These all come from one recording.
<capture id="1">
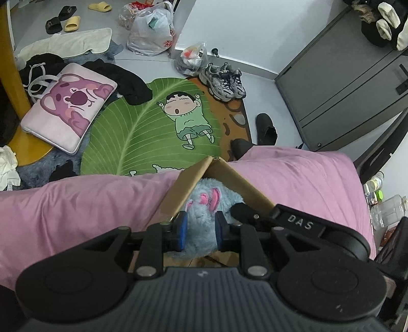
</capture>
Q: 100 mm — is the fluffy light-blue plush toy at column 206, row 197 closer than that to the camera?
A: no
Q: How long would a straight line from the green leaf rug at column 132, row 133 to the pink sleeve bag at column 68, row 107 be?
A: About 286 mm.
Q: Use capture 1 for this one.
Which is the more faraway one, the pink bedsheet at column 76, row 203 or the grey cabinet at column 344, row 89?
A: I'd go with the grey cabinet.
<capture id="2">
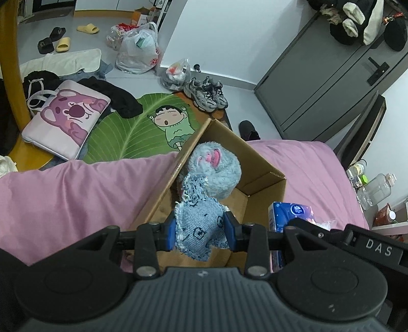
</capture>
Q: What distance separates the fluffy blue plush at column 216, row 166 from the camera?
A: It's roughly 251 mm from the lens.
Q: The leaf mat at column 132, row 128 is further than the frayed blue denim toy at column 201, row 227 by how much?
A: Roughly 693 mm.
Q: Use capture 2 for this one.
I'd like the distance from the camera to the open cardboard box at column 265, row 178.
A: I'd estimate 289 mm.
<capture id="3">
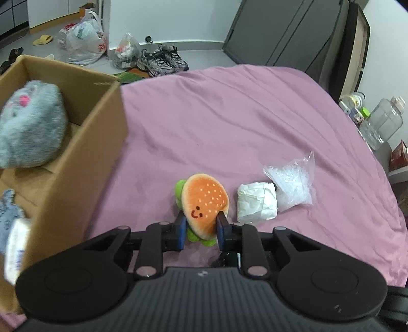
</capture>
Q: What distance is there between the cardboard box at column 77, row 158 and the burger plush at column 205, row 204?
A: I'd say 98 mm.
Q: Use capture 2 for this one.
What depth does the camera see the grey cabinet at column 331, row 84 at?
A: 948 mm from the camera.
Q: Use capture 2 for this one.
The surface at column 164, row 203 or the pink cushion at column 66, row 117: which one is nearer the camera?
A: Looks like the surface at column 164, row 203.
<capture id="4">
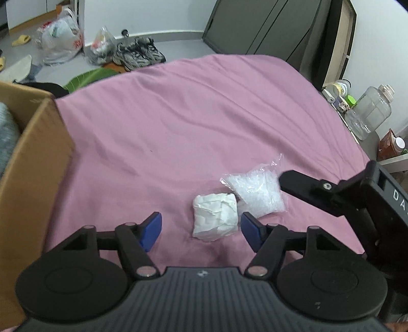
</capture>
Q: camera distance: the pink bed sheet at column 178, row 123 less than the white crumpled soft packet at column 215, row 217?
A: no
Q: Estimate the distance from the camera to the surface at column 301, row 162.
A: Approximately 256 mm.
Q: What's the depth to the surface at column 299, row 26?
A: Looks like 671 mm.
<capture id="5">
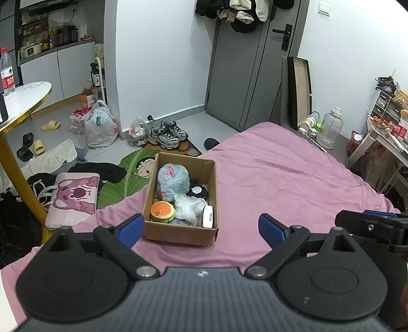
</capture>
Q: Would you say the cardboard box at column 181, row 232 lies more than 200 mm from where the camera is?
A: yes
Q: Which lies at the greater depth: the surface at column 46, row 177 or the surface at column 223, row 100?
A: The surface at column 223, row 100 is deeper.
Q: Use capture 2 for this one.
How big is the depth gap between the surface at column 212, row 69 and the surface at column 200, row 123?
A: The surface at column 212, row 69 is farther by 193 mm.
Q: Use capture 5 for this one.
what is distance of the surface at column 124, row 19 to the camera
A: That's 809 mm.
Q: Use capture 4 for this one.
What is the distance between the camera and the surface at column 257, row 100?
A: That's 284 mm.
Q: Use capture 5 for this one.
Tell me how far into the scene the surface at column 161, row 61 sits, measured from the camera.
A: 1212 mm.
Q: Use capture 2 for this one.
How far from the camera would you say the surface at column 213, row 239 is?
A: 138 mm.
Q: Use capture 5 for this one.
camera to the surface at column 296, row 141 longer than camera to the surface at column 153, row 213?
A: yes
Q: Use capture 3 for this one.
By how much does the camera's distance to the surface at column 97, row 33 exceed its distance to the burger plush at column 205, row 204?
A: Looks like 577 mm.
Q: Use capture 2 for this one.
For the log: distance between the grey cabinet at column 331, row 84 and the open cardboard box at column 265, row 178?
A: Approximately 1162 mm.
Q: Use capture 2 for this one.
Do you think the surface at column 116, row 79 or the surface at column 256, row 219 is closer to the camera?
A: The surface at column 256, row 219 is nearer.
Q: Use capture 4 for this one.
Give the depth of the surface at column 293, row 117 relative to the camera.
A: I'd estimate 296 mm.
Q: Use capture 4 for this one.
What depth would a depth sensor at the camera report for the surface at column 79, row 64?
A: It's roughly 779 mm from the lens.
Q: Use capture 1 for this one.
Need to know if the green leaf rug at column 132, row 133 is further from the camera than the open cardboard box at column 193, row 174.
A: yes
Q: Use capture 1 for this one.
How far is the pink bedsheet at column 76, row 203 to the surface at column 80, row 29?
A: approx 1332 mm
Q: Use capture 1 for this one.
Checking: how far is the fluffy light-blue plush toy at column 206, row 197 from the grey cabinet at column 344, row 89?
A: Just about 1241 mm.
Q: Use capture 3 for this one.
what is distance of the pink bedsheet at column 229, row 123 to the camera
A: That's 256 mm.
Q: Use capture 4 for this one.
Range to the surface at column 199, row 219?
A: Around 165 mm.
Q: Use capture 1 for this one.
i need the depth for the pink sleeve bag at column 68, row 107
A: About 548 mm.
